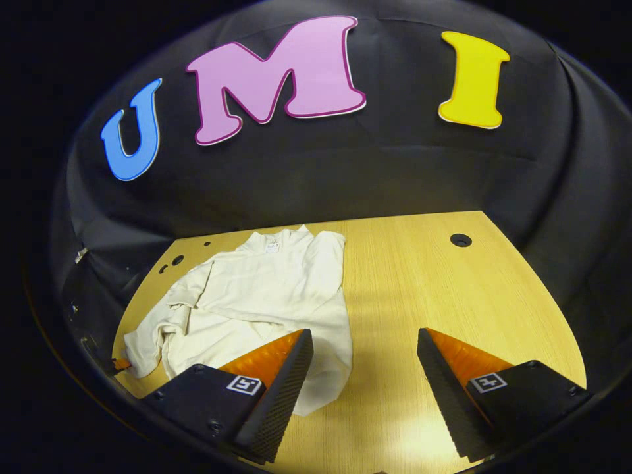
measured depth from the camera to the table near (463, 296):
0.300 m
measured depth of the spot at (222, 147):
0.407 m
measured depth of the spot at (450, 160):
0.398 m
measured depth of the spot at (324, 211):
0.567 m
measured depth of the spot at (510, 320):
0.219 m
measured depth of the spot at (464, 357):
0.076 m
